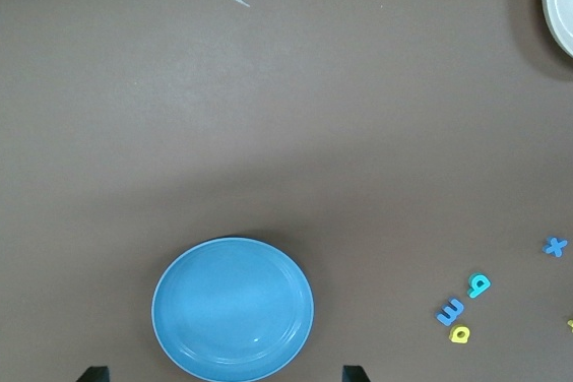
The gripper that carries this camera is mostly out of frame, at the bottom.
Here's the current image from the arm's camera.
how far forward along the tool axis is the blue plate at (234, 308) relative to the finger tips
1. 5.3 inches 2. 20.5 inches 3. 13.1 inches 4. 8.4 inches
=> 3.
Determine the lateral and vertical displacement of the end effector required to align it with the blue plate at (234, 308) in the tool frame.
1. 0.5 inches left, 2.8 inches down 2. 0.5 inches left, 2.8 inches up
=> 1.
